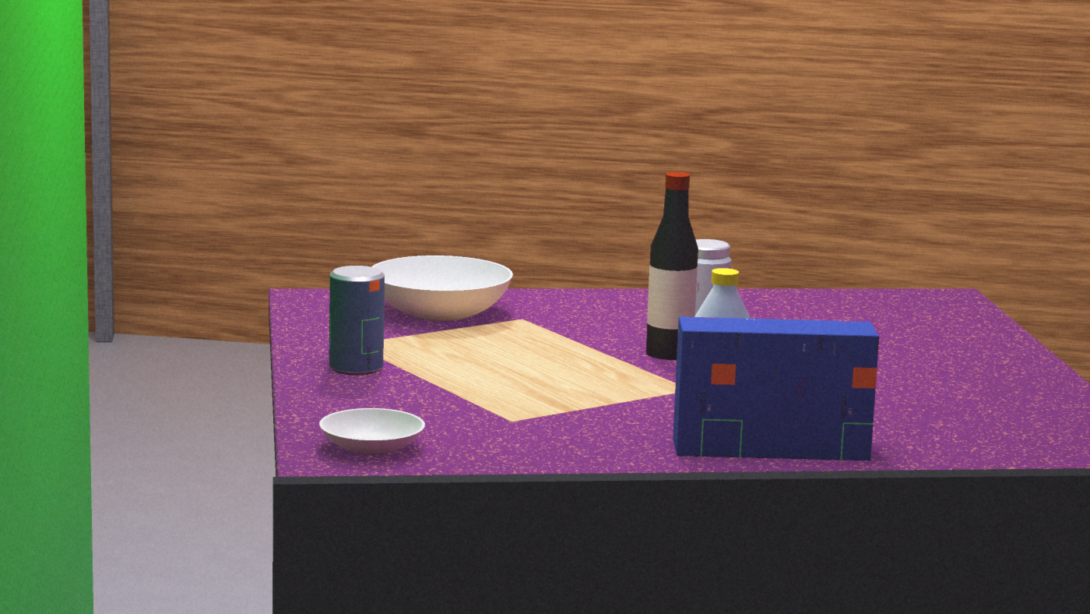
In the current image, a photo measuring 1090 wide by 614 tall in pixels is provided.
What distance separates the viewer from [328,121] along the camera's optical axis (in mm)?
5889

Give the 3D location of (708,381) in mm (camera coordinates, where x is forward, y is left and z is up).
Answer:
(2552, -178, -81)

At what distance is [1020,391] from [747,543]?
0.892 metres

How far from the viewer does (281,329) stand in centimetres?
302.2

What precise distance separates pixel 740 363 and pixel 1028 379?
20.85 inches

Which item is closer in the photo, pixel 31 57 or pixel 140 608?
pixel 31 57

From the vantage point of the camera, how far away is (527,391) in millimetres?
2791

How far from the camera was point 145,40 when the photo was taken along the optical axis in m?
5.902

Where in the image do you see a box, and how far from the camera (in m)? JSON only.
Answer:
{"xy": [775, 388], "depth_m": 2.556}

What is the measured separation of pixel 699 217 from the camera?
5818 mm

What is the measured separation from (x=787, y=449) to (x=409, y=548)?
667mm

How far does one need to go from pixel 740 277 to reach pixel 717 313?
322.1 centimetres

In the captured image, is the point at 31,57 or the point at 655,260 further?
the point at 655,260

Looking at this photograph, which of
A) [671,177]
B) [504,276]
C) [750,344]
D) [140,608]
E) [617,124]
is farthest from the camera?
[617,124]

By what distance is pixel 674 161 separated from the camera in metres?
5.791

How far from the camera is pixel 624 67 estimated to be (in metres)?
5.750

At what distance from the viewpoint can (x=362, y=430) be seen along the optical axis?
102.44 inches

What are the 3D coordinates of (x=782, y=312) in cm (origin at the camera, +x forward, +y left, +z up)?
(318.6, -32.2, -0.8)
